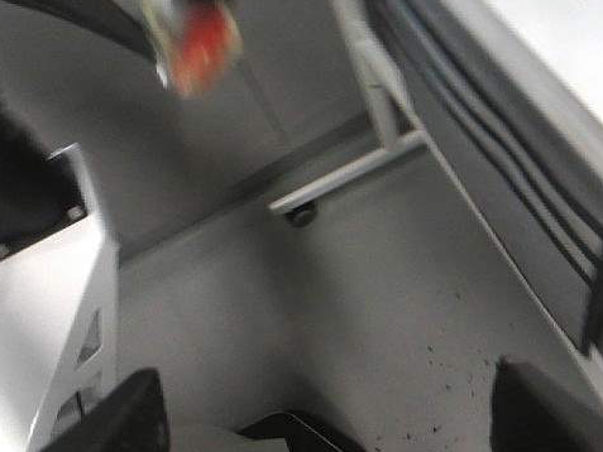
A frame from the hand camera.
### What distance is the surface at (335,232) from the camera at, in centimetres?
132.1

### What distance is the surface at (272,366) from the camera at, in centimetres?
121.5

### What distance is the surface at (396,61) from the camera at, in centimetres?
78.2

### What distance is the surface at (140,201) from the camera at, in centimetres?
130.5

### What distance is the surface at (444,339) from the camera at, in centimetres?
113.0

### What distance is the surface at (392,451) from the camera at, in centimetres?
106.2

